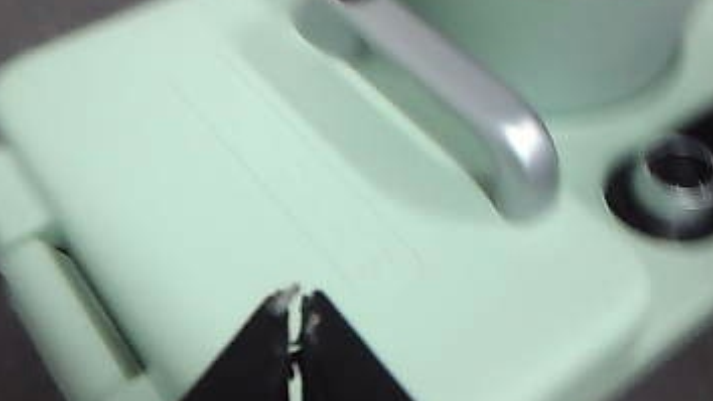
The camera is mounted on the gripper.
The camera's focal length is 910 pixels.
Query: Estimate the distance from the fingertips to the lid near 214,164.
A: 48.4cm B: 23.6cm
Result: B
